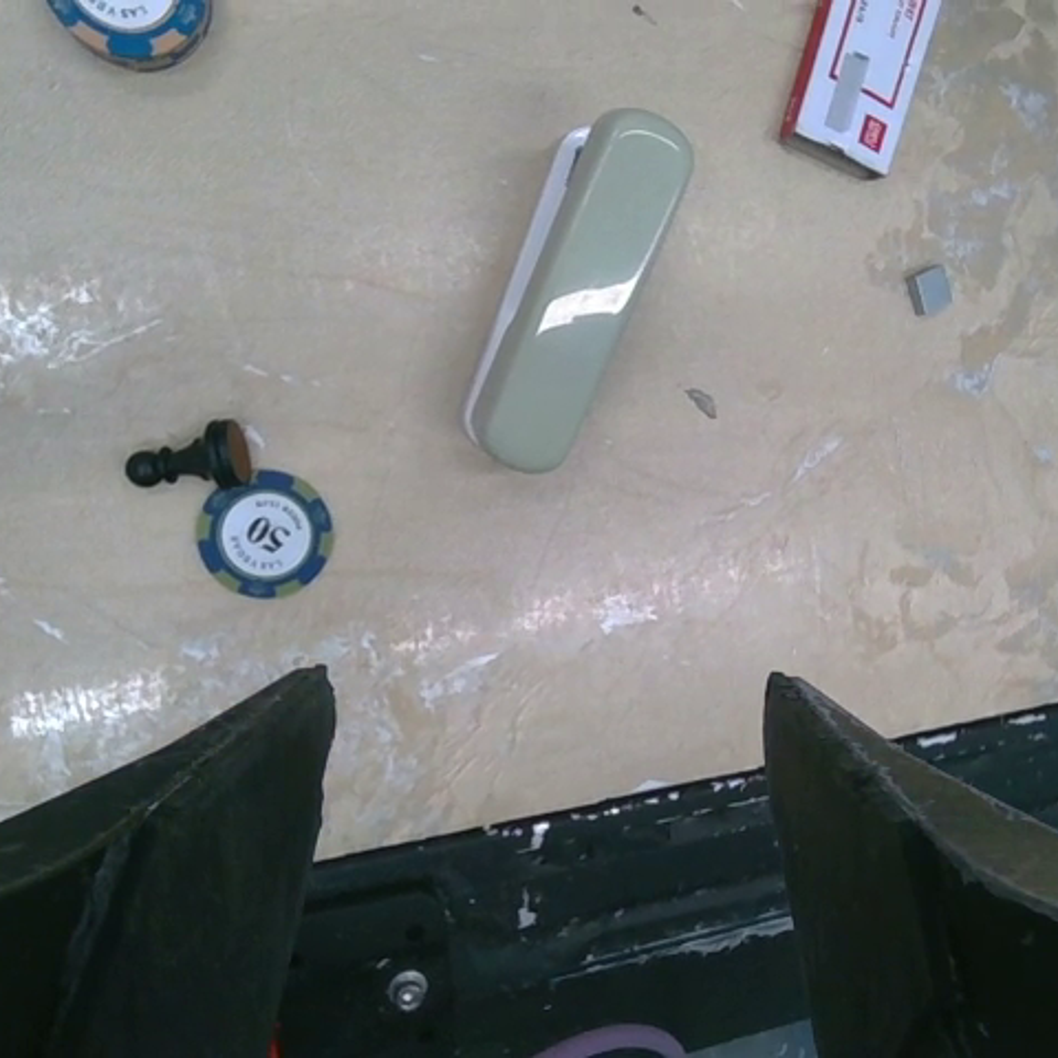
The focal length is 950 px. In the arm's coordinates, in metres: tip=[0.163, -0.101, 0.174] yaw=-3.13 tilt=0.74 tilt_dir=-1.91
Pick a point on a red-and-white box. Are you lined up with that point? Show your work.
Red-and-white box: pixel (867, 45)
Spot straight below the gripper: (415, 534)
Offset right in the image ≈ 0.148 m
Offset up in the image ≈ 0.159 m
Image right, in the arm's axes = (cos(yaw), sin(yaw)) = (cos(-3.13), sin(-3.13)) = (-1.000, -0.012)
Image up, in the arm's axes = (-sin(yaw), cos(yaw)) = (0.012, -1.000)
Move = offset right × image right + offset up × image up = 0.148 × (-1.000, -0.012) + 0.159 × (0.012, -1.000) = (-0.146, -0.161) m
Target = tip + move = (0.163, -0.101) + (-0.146, -0.161) = (0.017, -0.262) m
Length of the move = √((-0.146)² + (-0.161)²) = 0.217 m
Lined up (within 0.02 m)? 0.217 ≥ 0.02, so no
